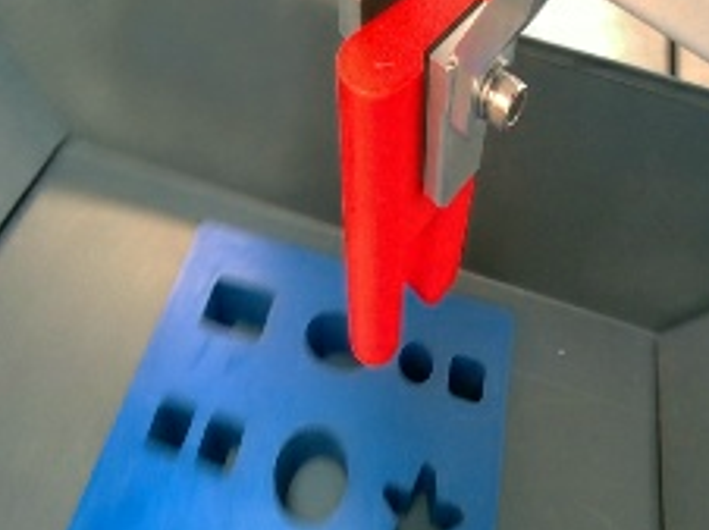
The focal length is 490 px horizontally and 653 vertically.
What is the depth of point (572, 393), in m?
0.362
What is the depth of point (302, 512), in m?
0.316
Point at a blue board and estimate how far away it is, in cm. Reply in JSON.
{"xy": [255, 484], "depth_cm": 27.7}
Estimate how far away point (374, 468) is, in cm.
28.4
